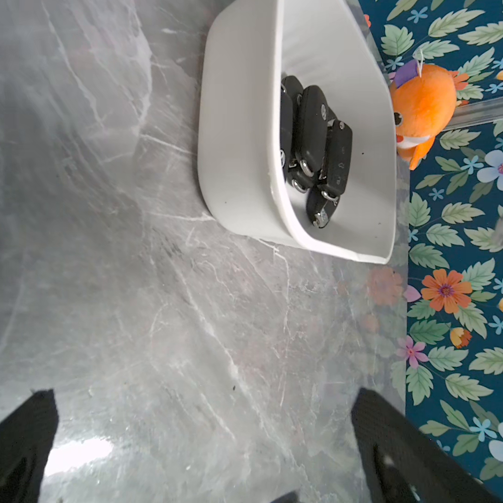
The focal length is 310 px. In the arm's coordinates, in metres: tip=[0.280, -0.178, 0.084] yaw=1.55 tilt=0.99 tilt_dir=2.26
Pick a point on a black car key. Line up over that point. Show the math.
Black car key: at (334, 173)
Spot straight below the gripper: (93, 360)
Gap right in the image: about 0.208 m
Gap up in the image: about 0.117 m
Image right, in the arm's axes = (cos(yaw), sin(yaw)) = (cos(1.55), sin(1.55)) = (0.021, 1.000)
Image up, in the arm's axes = (-sin(yaw), cos(yaw)) = (-1.000, 0.021)
Move = gap right * image right + gap up * image up = 0.208 * (0.021, 1.000) + 0.117 * (-1.000, 0.021) = (-0.113, 0.210) m
Target = tip + move = (0.280, -0.178) + (-0.113, 0.210) = (0.167, 0.032) m
Length of the move = sqrt((-0.113)^2 + 0.210^2) = 0.238 m
Lined up before the move (within 0.02 m)? 0.238 >= 0.02, so no
